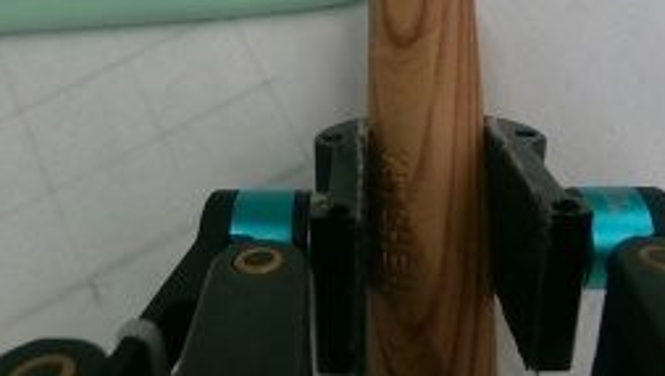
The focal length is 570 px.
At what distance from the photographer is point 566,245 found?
6.8cm

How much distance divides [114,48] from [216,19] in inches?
0.89

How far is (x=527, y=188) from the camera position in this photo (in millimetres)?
73

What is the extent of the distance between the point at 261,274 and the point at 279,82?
0.204 feet

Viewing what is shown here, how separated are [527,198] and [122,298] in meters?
0.078

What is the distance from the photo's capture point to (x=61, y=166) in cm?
11.8

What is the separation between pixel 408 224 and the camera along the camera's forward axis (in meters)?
0.082

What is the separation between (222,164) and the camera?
116mm

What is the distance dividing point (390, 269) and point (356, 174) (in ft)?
0.049

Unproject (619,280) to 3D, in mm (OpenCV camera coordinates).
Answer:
(33, 11, 64)

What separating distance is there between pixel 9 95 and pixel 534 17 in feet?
0.370

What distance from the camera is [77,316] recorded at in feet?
0.365

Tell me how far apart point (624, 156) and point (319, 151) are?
65mm

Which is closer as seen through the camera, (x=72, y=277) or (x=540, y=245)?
(x=540, y=245)

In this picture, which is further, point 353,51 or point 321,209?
point 353,51

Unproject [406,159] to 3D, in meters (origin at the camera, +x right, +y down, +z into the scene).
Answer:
(0.011, -0.004, 0.084)

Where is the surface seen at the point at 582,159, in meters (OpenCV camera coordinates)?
(0.050, -0.006, 0.112)

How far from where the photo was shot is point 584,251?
0.068m

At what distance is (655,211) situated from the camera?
72 millimetres

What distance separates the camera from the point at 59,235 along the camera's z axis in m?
0.115

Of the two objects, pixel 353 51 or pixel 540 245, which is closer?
pixel 540 245
